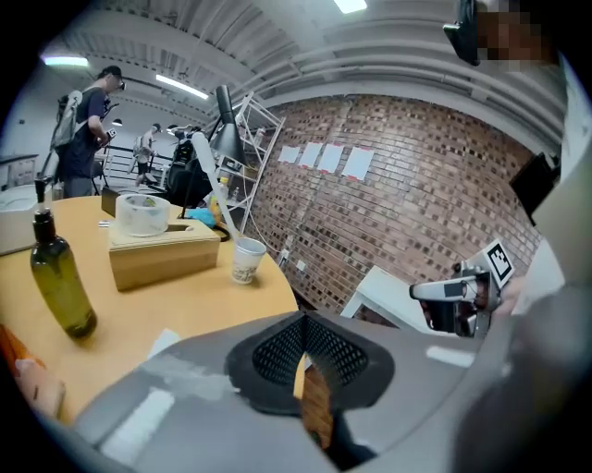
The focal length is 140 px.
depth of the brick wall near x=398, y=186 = 92.6 cm
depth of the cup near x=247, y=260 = 29.0 cm
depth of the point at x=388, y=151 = 95.3 cm
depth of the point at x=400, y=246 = 92.4 cm
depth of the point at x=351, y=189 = 115.7 cm
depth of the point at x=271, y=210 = 174.2 cm
